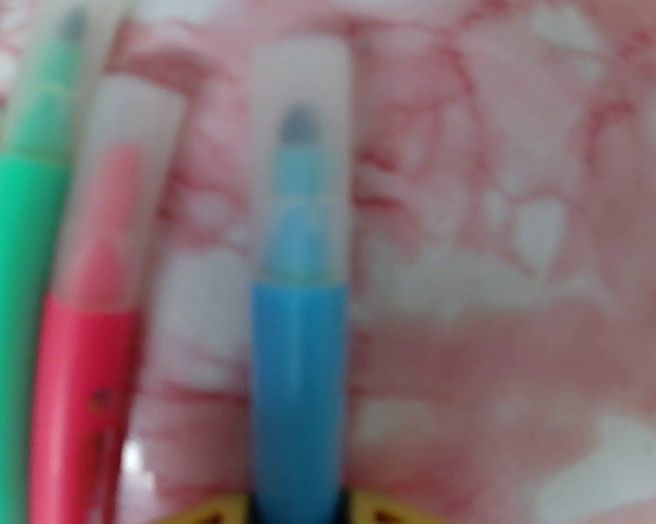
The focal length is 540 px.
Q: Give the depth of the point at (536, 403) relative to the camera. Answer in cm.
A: 9.8 cm
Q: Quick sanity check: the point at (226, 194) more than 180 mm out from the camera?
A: No
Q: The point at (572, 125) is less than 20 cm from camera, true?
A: Yes
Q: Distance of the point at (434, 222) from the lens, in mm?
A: 92 mm
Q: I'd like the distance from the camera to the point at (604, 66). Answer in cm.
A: 9.2 cm
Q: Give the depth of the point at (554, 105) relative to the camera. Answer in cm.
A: 9.2 cm
